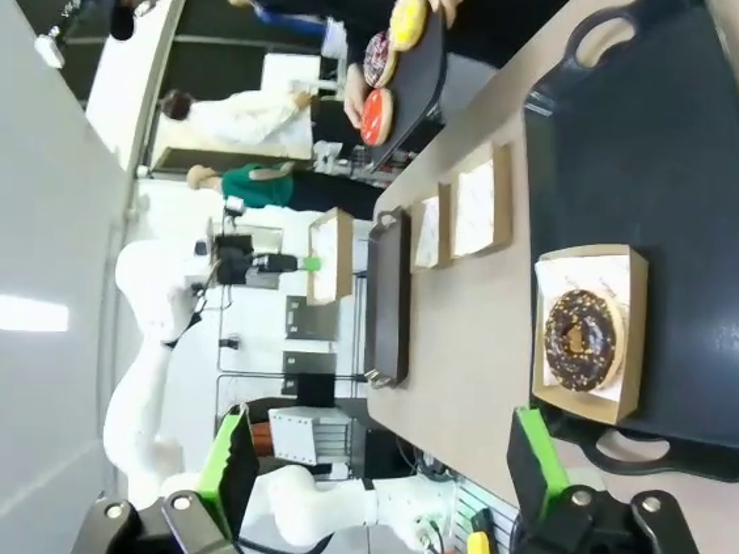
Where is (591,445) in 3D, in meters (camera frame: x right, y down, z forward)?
(0.197, 0.148, 0.372)

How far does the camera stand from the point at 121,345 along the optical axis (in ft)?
12.904

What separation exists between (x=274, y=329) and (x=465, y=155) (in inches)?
149.36

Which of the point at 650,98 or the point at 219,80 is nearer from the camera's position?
the point at 650,98

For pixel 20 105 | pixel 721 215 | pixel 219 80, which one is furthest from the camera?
pixel 219 80

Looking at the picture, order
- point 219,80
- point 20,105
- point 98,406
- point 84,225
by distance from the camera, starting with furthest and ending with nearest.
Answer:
point 219,80 > point 98,406 > point 84,225 > point 20,105

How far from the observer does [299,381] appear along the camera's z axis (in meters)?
2.676

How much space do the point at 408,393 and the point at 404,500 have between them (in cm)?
28.3

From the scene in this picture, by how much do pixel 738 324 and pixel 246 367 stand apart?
4254 millimetres

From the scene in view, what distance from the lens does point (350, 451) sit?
2033mm

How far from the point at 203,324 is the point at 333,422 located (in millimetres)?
2489

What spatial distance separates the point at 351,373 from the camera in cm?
444.8

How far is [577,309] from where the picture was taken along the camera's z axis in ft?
1.317

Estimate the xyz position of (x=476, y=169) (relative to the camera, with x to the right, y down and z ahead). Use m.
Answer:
(0.152, -0.154, 0.659)

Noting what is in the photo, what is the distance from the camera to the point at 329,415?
7.060 ft

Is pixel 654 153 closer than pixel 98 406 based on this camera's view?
Yes

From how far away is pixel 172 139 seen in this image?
15.478 ft

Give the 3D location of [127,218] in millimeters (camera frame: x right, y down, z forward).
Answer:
(-2344, -584, 4201)

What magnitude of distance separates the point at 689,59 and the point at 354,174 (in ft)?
10.210

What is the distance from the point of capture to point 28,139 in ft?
7.108

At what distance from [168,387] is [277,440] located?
7.449 ft

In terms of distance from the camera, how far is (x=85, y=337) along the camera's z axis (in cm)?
328.1

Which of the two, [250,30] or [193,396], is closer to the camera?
[193,396]
